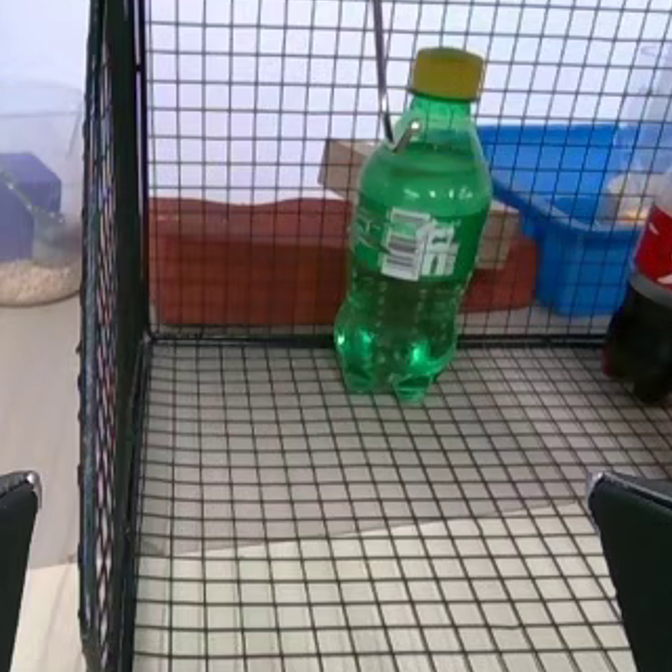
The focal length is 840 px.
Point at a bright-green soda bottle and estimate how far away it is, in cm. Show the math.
Position in the image: (425, 190)
Edges: (384, 389), (455, 48)
Size in pixels = √((455 − 384)² + (389 − 48)²) = 348 px
Actual size ≈ 15.7 cm
Distance from the camera = focal length × actual size ÷ size in pixels = 840 × 15.7 ÷ 348 = 37.9 cm
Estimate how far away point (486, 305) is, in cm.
50.3
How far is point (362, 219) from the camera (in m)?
0.381
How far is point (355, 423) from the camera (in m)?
0.411
